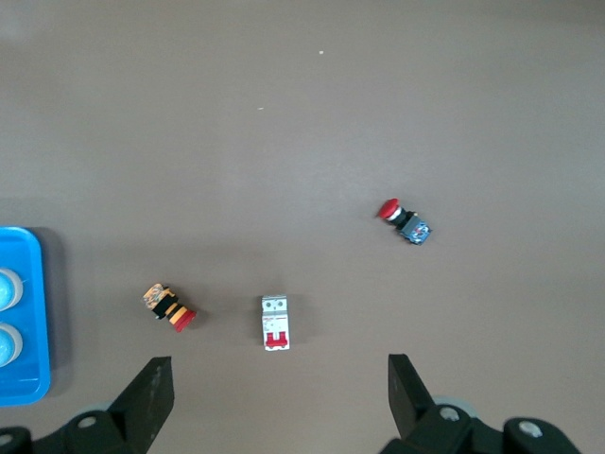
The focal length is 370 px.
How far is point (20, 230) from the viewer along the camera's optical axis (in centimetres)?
51.6

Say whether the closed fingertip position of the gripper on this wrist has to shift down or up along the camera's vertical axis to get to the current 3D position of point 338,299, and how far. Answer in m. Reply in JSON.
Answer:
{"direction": "down", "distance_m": 0.054}

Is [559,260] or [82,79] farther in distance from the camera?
[559,260]

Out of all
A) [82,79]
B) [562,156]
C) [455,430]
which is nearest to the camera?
[455,430]

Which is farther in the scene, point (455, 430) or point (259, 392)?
point (259, 392)

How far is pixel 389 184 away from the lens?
1.907ft

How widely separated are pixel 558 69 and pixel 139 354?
2.654 ft

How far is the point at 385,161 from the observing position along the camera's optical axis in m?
0.578

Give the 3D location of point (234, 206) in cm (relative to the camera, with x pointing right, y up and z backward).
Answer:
(-10.8, 3.4, -56.7)

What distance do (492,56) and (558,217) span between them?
0.933 ft

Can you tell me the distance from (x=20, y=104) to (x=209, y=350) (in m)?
0.466

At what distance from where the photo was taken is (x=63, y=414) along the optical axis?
56.8 cm

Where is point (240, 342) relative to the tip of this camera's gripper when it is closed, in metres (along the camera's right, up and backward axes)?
(-0.091, -0.122, -0.416)

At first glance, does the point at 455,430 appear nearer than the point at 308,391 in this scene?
Yes

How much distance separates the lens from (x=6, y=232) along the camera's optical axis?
1.690 feet

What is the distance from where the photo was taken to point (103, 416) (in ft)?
0.347

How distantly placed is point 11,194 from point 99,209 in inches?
5.10

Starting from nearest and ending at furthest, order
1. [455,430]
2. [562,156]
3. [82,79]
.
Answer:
[455,430]
[82,79]
[562,156]

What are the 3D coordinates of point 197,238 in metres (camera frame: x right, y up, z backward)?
(-0.167, -0.016, -0.566)

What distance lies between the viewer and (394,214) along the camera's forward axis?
1.814 feet

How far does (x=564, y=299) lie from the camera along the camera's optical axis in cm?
61.2

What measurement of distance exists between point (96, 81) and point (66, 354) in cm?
42.0

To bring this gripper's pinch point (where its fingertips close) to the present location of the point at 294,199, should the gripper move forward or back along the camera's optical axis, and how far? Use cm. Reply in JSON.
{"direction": "forward", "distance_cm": 40.9}

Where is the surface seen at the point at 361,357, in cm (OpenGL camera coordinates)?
(9.3, -21.1, -59.5)

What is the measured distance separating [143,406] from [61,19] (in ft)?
2.069

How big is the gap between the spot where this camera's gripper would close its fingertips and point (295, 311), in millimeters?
426

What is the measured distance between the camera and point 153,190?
1.829ft
